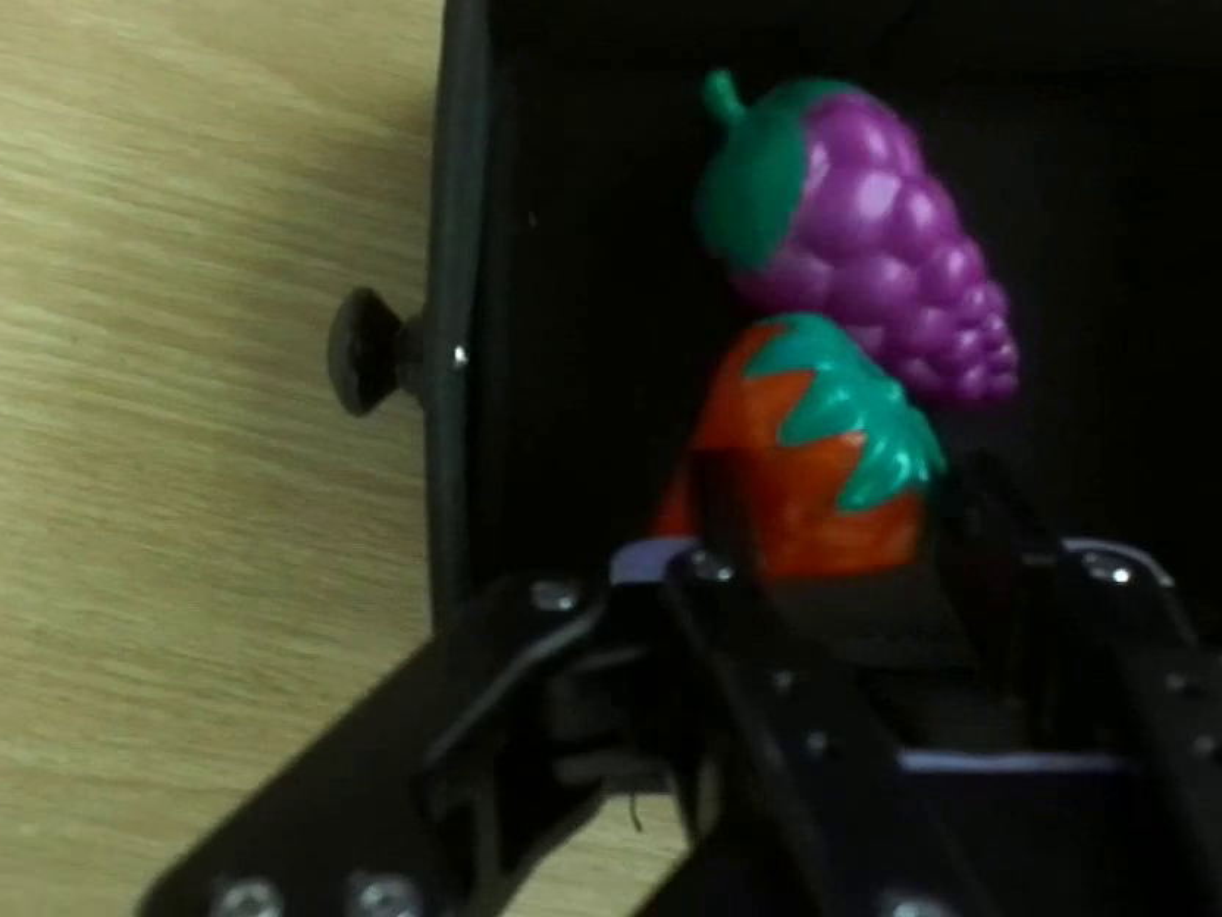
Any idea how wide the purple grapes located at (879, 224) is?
40 millimetres
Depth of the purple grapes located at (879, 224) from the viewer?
184 millimetres
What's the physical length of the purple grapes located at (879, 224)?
65 millimetres
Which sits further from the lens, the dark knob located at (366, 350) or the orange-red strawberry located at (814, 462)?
The dark knob
